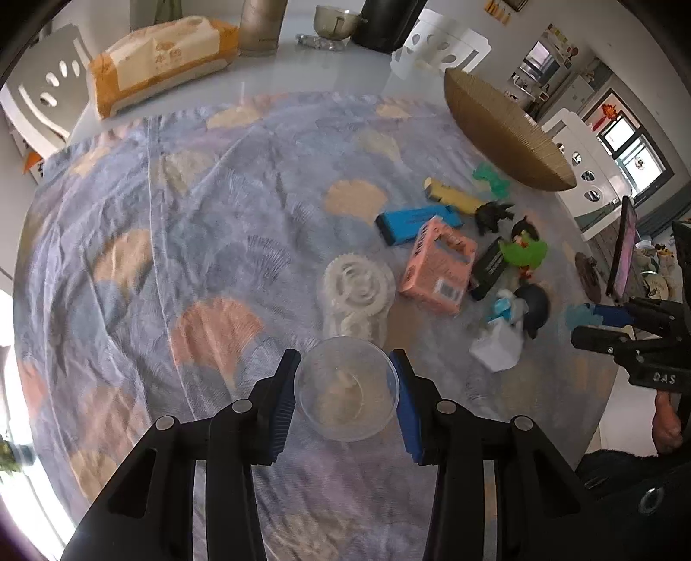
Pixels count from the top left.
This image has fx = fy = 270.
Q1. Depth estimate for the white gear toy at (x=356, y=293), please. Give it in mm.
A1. Approximately 154 mm.

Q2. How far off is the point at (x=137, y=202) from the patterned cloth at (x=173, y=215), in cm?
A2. It's about 3.7 cm.

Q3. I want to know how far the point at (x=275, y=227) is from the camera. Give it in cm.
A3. Somewhere near 16.5 cm.

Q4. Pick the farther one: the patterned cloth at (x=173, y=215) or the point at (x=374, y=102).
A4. The point at (x=374, y=102).

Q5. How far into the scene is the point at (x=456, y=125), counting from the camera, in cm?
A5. 32.1 cm.

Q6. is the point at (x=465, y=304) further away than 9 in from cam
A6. no

